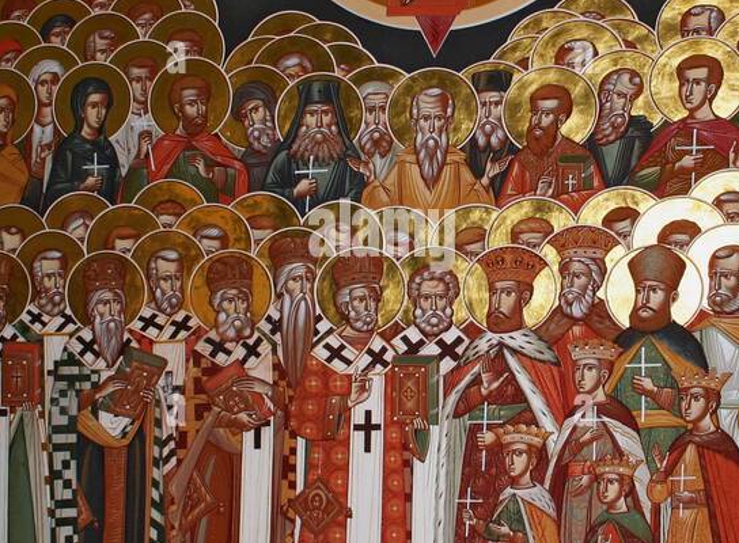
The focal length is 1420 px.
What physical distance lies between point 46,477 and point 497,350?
89.9 inches

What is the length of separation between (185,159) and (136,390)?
112 centimetres

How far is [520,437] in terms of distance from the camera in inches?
246

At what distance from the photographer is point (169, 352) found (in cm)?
674

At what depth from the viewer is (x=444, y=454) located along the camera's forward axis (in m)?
6.35

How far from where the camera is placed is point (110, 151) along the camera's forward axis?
6898 mm

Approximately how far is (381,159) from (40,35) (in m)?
1.86

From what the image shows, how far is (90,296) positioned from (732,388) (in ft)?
9.94

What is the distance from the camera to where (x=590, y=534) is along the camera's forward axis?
6.15m

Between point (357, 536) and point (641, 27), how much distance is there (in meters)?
2.61

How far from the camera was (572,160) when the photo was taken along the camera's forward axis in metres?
6.33

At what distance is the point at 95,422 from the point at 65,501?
41 centimetres

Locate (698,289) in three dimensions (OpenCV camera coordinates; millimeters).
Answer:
(1422, 80, 6124)

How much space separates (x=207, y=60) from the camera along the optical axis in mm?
6813

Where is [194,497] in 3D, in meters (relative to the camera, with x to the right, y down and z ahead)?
(-0.81, 1.06, 6.63)

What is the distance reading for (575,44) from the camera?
251 inches

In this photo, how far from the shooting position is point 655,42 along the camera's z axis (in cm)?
629

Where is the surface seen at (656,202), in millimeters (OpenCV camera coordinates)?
(1254, -299, 6203)
